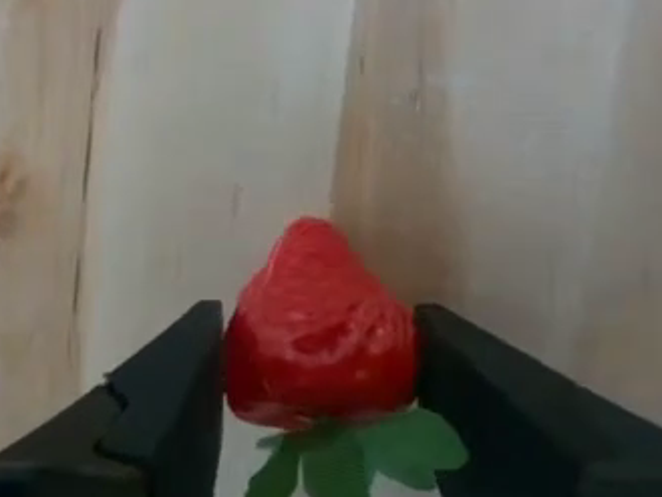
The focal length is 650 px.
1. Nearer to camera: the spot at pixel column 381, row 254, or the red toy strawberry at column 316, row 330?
The red toy strawberry at column 316, row 330.
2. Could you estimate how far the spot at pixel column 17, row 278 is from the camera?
4.9 inches.
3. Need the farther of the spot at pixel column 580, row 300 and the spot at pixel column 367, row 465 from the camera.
The spot at pixel column 580, row 300.
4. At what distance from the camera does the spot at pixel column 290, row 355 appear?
3.6 inches.
